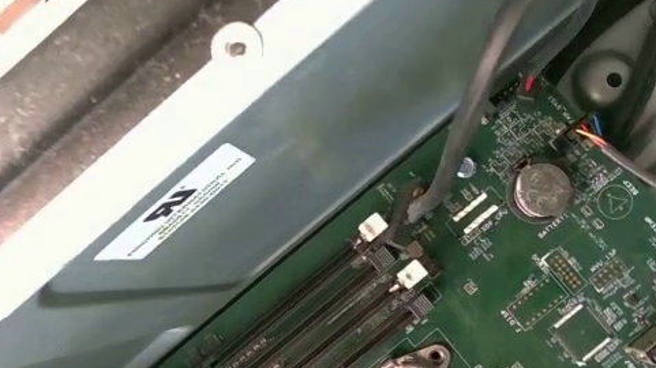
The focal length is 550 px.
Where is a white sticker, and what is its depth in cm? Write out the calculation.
Pixel: (228, 162)
Opposite edges: (116, 260), (240, 152)
Size in the image = √((240 - 116)² + (260 - 152)²) = 164 px
Actual size ≈ 3.0 cm
Depth = focal length × actual size / size in the image = 550 × 3.0 / 164 = 10.1 cm
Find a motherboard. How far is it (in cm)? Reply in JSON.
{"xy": [533, 342], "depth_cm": 19.3}
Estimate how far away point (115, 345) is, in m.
0.17
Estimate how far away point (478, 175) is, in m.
0.20
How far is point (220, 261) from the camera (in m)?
0.15
